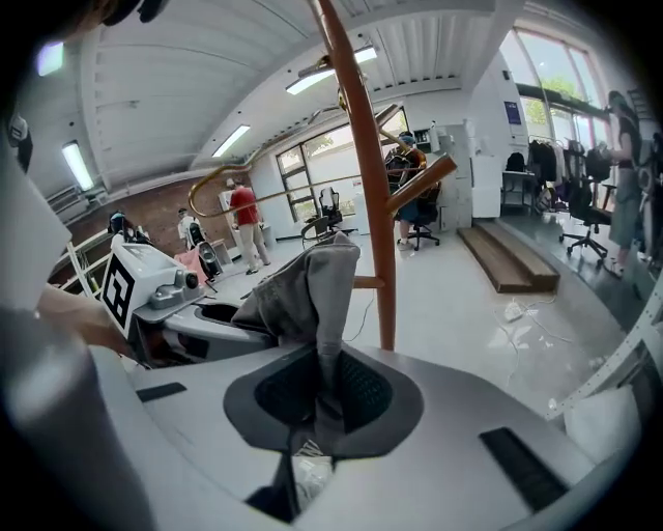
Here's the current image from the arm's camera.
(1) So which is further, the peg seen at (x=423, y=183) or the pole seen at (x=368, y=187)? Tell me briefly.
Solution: I think the pole.
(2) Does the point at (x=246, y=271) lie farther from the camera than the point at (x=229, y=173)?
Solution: No
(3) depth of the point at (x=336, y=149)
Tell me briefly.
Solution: The camera is 3.31m from the point at (x=336, y=149).
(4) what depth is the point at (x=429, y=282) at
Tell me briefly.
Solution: Somewhere near 1.42m.
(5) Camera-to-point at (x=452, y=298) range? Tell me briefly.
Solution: Maybe 1.15m.
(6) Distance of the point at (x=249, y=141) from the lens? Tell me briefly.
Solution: 3.15m or so.
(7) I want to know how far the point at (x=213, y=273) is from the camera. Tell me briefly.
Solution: Somewhere near 3.12m.
